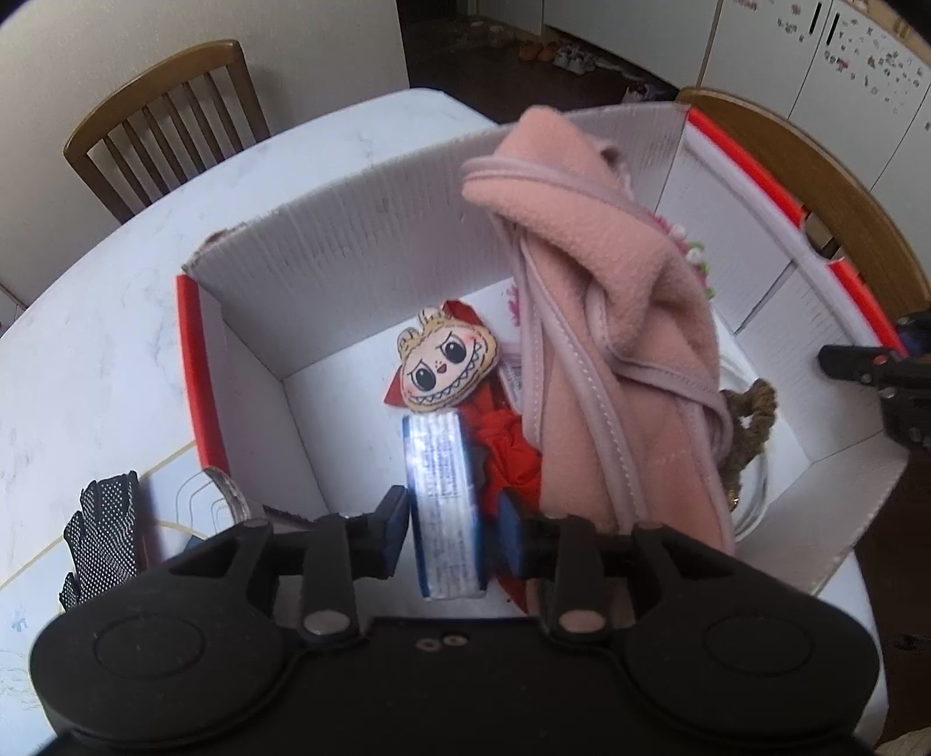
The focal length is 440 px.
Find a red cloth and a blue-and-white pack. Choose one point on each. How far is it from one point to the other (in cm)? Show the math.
Red cloth: pixel (509, 456), depth ≈ 17.5 cm
Blue-and-white pack: pixel (445, 500), depth ≈ 14.8 cm
Gap in the image plane ≈ 2.8 cm
Depth gap = 17.5 − 14.8 = 2.7 cm
Straight-line distance = √(gap in the image plane² + depth gap²) = √(2.8² + 2.7²) = 3.9 cm
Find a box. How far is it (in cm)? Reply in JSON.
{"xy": [349, 232], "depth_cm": 17.9}
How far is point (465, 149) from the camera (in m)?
0.17
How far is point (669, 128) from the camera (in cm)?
18.8
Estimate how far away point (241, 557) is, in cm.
7.5
